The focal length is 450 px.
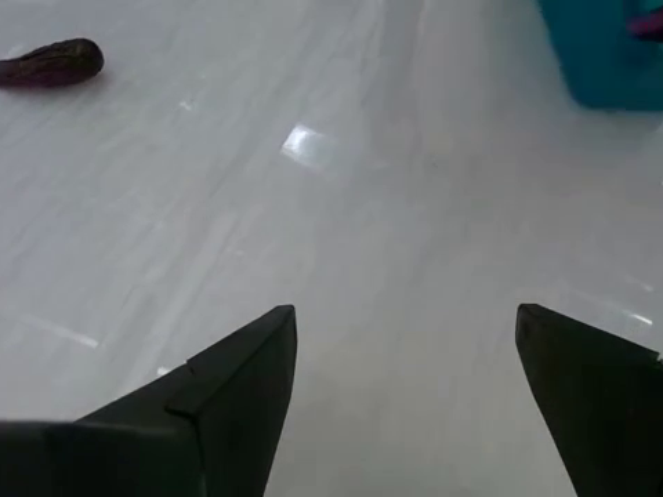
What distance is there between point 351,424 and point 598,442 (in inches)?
6.88

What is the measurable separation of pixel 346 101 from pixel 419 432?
208mm

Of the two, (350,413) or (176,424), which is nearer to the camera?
(176,424)

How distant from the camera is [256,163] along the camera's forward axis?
0.888ft

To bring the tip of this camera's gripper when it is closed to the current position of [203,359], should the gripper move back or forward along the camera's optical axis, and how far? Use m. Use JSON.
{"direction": "back", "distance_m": 0.032}

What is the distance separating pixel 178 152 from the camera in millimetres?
265

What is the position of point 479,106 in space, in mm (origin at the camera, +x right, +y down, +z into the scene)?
(107, -102, 314)

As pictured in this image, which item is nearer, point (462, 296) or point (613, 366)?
point (613, 366)

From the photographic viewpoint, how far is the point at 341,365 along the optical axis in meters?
0.242

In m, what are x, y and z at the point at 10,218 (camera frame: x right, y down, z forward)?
(-0.163, -0.015, 0.238)

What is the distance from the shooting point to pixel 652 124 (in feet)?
1.114

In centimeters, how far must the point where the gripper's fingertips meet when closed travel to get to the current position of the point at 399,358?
14.7

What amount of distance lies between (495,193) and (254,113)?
0.164 metres

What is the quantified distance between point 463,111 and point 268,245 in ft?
0.552

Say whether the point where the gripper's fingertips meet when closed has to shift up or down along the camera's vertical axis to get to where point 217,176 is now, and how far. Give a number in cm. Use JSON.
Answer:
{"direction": "up", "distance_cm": 6.2}

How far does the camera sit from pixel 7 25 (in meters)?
0.272

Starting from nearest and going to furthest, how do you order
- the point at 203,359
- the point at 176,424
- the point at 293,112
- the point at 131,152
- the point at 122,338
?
the point at 176,424
the point at 203,359
the point at 122,338
the point at 131,152
the point at 293,112

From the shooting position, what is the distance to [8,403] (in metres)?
0.212

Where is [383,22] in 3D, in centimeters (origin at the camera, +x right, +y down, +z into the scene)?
(3.8, -16.4, 32.3)

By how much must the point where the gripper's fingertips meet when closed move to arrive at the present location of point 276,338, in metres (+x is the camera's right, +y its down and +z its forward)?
(-0.029, -0.003, -0.020)

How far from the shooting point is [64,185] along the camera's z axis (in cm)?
24.8

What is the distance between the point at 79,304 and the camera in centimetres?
23.0

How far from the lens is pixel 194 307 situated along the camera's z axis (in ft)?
0.784

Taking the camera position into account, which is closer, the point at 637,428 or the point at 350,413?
the point at 637,428

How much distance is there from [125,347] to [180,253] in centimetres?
5.4

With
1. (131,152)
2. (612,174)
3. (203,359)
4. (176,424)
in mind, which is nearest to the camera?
(176,424)

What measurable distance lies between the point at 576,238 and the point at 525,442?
13.9 cm
